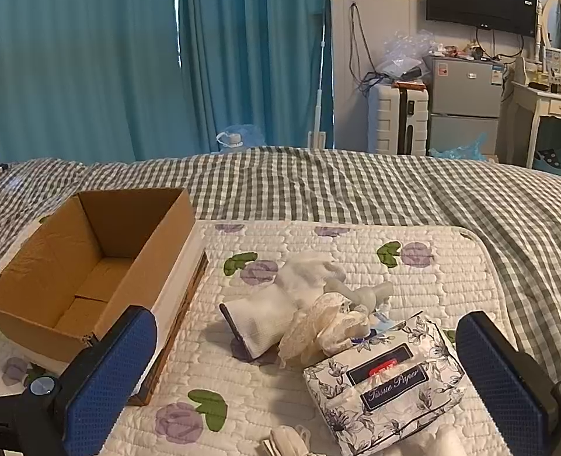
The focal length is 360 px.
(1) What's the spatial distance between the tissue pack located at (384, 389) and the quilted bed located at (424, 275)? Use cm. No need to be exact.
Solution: 20 cm
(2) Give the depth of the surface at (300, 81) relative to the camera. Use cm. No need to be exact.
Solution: 211 cm
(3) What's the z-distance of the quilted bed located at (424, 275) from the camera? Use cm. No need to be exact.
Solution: 40 cm
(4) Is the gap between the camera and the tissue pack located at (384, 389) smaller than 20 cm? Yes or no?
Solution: No
